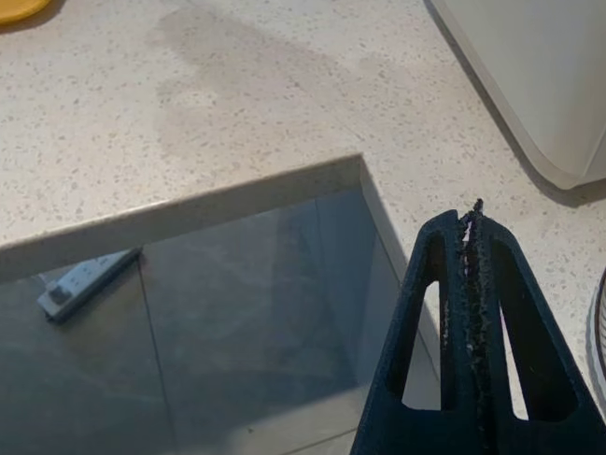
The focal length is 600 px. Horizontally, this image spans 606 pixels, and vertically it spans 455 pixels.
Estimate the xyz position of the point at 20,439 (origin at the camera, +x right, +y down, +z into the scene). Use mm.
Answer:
(-513, 392, 1180)

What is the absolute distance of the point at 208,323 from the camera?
1.273m

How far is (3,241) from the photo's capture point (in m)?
0.380

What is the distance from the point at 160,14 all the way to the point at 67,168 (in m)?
0.143

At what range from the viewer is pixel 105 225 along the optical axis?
38.7cm

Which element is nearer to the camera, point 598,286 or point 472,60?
point 598,286

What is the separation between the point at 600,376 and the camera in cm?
29.7

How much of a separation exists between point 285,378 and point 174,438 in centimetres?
23.0

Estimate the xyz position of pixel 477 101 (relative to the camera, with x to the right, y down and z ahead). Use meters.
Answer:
(0.123, -0.089, 0.417)

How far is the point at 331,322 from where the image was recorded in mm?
1257

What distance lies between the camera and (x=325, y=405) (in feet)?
3.842

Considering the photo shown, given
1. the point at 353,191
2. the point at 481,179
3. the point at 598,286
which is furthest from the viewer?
the point at 353,191

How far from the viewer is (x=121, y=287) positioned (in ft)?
4.368

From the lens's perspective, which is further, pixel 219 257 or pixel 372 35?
pixel 219 257

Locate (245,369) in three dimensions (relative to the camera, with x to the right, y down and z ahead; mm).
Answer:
(-112, 283, 1219)

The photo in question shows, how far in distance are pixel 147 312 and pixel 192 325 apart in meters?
0.097

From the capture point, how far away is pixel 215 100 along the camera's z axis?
16.83 inches

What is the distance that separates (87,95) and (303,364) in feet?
2.862

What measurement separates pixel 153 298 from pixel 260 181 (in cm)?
97.3

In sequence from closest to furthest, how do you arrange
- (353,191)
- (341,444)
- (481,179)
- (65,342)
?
(481,179) < (353,191) < (341,444) < (65,342)

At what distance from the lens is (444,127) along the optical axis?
16.02 inches

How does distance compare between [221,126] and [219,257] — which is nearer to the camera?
[221,126]

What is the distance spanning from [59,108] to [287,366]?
87.1 centimetres
